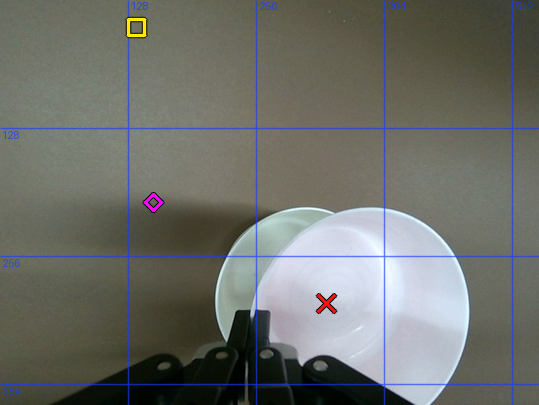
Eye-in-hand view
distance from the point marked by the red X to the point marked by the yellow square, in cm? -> 21.0 cm.
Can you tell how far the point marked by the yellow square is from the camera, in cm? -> 20.7 cm.
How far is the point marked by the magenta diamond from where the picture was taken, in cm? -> 22.3 cm.
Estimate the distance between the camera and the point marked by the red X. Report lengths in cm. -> 19.5 cm.
